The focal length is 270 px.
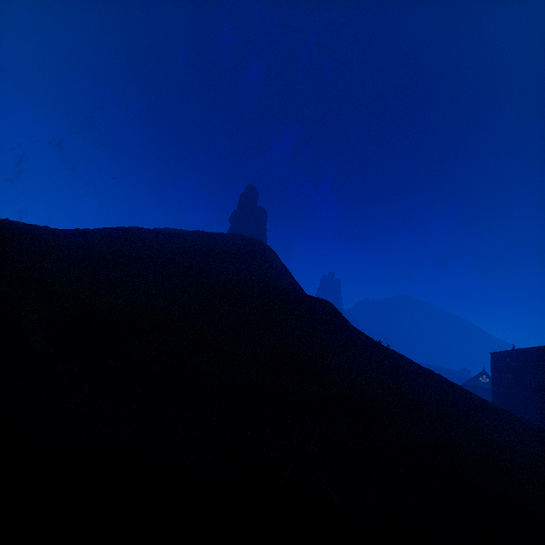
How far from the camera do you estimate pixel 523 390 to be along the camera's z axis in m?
39.6

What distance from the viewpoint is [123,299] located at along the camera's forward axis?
1944cm

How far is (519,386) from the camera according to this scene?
133ft

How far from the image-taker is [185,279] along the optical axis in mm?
26875

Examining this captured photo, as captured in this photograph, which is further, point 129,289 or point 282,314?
point 282,314

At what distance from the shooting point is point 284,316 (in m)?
24.0

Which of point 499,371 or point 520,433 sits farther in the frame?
point 499,371

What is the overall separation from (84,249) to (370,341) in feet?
101

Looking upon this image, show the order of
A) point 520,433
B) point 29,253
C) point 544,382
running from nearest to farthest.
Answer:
1. point 29,253
2. point 520,433
3. point 544,382

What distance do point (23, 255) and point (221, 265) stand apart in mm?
19513

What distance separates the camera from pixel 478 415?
956 inches

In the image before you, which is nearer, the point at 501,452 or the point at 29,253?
the point at 501,452

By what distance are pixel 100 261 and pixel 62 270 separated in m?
4.77

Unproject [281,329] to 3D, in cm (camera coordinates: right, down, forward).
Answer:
(73, 468, 2217)

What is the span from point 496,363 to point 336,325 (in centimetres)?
3843

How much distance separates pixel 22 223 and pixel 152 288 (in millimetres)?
19963

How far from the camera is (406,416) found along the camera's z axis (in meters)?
17.8

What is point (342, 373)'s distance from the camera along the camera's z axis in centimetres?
2250

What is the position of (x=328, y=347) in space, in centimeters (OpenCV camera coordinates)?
(533, 721, 2606)

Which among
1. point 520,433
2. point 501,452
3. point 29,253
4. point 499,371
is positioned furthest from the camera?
point 499,371

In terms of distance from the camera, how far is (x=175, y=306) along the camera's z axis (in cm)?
2086

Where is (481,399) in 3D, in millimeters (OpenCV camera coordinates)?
(21433, 13052, 27938)

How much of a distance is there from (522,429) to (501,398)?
28607mm
